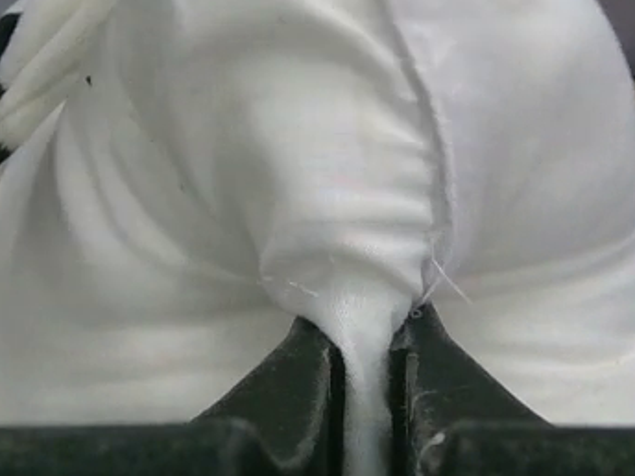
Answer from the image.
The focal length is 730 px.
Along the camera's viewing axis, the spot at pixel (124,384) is 162 millimetres out.
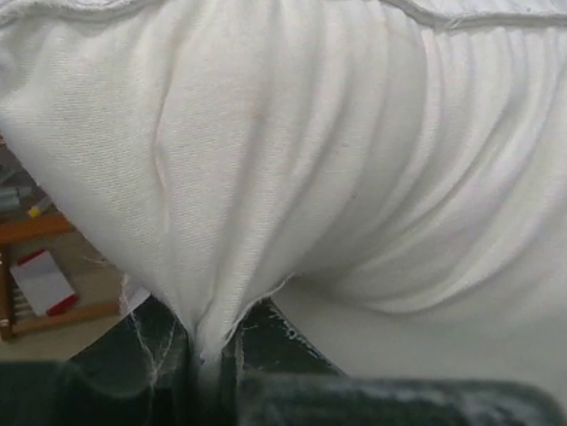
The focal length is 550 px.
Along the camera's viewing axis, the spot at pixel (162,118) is 93 millimetres out.
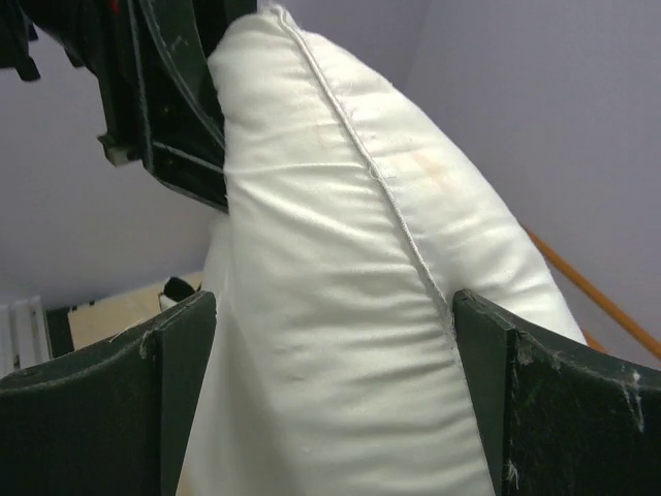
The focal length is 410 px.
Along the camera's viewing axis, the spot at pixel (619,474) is 66 millimetres out.
